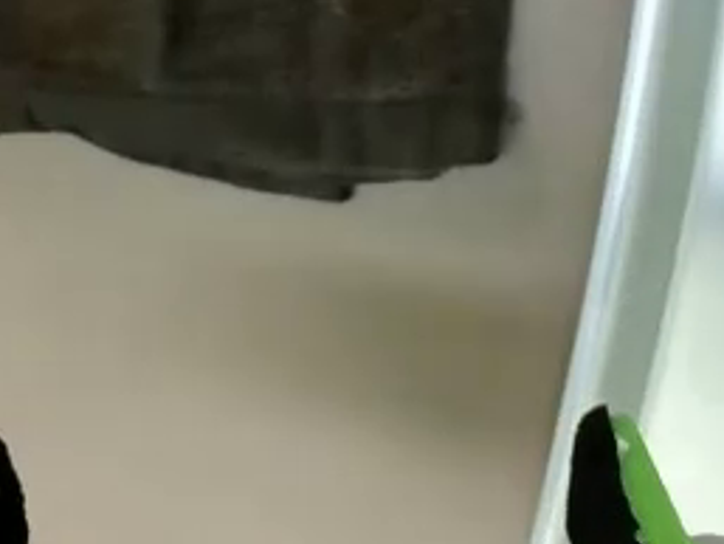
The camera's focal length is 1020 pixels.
Depth estimate for pixel (147, 232), please. Roughly is fine. Write numbers in words. Two hundred fifty-five millimetres
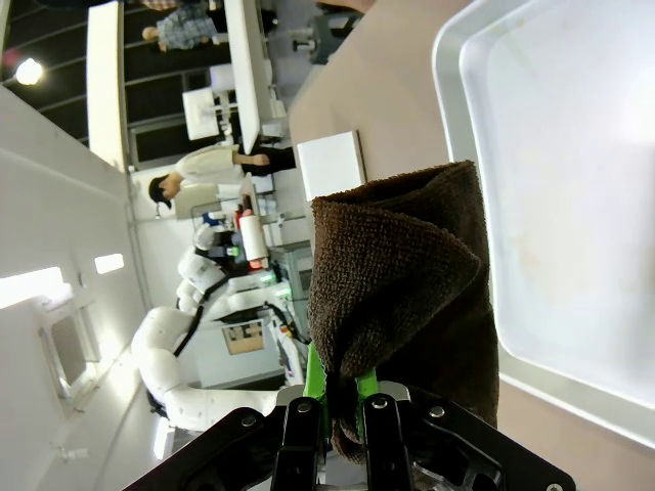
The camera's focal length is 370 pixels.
Depth estimate for pixel (353, 421), please. Roughly is fine. Write numbers in words. One hundred sixteen millimetres
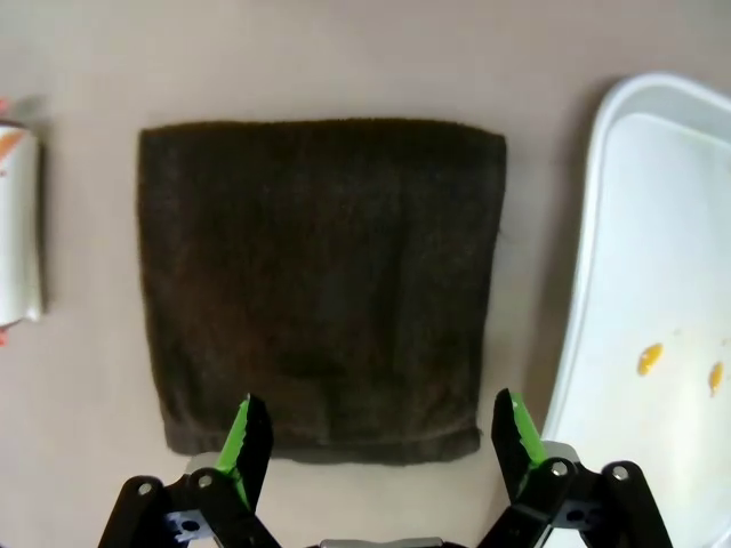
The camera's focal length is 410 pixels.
Depth estimate for pixel (399, 243), please. Roughly is fine. Write numbers in words. One hundred seventy-eight millimetres
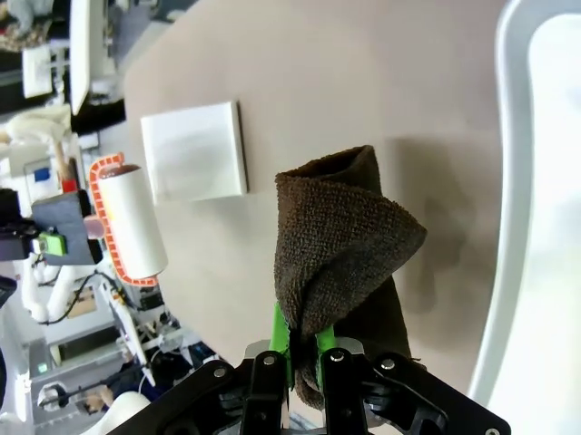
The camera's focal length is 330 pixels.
Depth estimate for pixel (522, 235), please. Roughly is fine. Write numbers in words. One hundred sixty-four millimetres
